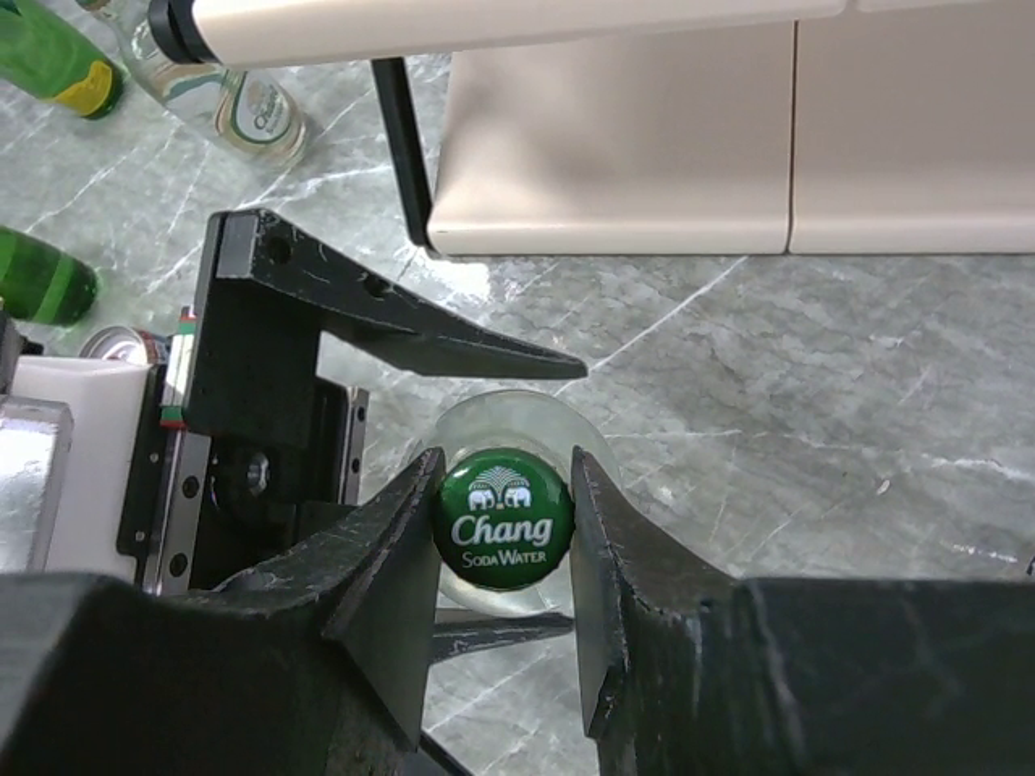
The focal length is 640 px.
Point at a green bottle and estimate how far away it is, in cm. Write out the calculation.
Pixel: (49, 286)
Opposite edges: (27, 318), (53, 247)
Span in the image = √((53 - 27)² + (318 - 247)²) = 76 px
Physical span ≈ 6.2 cm
Distance from the camera = focal length · physical span / span in the image = 640 · 6.2 / 76 = 52.2 cm
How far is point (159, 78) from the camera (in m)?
0.397
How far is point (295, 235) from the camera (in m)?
0.177
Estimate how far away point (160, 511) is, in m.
0.160
